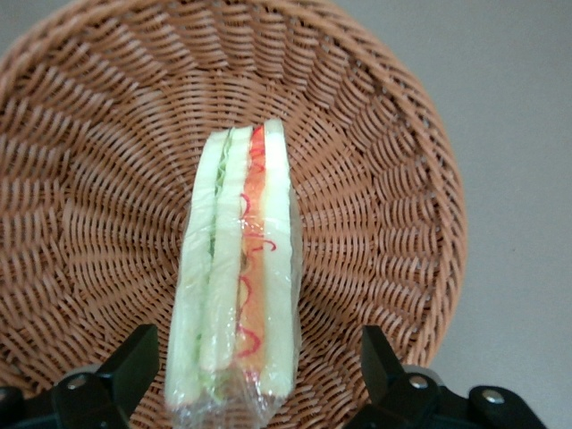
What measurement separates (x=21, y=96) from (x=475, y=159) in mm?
291

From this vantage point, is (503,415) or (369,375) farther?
(369,375)

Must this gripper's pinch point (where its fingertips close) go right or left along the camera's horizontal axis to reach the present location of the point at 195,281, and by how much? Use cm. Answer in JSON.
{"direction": "left", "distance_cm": 2.6}

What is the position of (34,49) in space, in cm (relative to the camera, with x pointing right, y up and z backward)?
(-13.2, 8.8, -18.0)

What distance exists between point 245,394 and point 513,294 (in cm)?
23.4

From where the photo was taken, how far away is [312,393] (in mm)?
230

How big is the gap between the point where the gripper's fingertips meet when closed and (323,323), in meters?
0.089

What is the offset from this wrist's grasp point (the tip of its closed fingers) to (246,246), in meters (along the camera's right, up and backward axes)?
(-0.006, 0.041, 0.015)

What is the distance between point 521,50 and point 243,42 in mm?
198

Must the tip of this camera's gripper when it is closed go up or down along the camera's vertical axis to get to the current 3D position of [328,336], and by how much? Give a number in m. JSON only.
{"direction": "down", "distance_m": 0.030}

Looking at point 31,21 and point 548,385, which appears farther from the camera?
point 548,385

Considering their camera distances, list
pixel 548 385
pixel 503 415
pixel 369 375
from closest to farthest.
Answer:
pixel 503 415, pixel 369 375, pixel 548 385

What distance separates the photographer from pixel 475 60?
0.245 metres

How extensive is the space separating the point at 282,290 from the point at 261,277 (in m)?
0.010

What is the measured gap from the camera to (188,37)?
201 mm

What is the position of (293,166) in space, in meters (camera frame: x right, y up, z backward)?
(0.003, 0.035, -0.229)

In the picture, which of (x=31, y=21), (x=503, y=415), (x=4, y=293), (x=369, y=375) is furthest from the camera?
(x=31, y=21)

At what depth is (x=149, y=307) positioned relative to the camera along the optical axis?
238 mm

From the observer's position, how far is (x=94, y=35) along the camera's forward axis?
0.186 meters

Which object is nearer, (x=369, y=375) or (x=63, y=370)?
(x=369, y=375)

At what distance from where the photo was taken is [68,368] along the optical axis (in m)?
0.217

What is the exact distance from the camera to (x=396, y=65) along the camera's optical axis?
0.610ft

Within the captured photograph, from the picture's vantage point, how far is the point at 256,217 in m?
0.156

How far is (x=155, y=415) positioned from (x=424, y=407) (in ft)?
0.641

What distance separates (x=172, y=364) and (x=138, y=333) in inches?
0.79

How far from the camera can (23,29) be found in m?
0.229

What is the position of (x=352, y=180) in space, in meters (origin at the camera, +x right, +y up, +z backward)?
(0.043, 0.026, -0.234)
